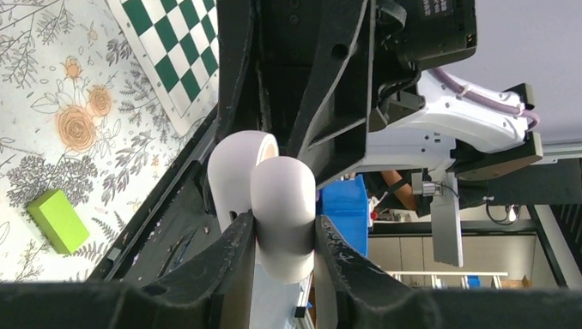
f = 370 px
Q: Which one is deeper in the image, the spot at (307, 111) or the spot at (53, 131)?
A) the spot at (53, 131)
B) the spot at (307, 111)
A: A
Q: quick q: the spot at (192, 296) under 200 mm from the cam?
A) No
B) Yes
A: B
Q: Please tell me whether the spot at (313, 71) or the spot at (94, 260) is farther from the camera.
A) the spot at (94, 260)
B) the spot at (313, 71)
A: A
Q: Quick one: depth of the spot at (410, 132)?
A) 2042 mm
B) 1002 mm
C) 491 mm
D) 241 mm
A: C
Q: Now find how far the spot at (53, 131) is from the spot at (307, 111).
A) 253 mm
B) 159 mm
A: A
Q: What's the camera's distance to the spot at (345, 12)?
A) 169 mm
B) 592 mm
C) 317 mm
D) 1107 mm
A: A
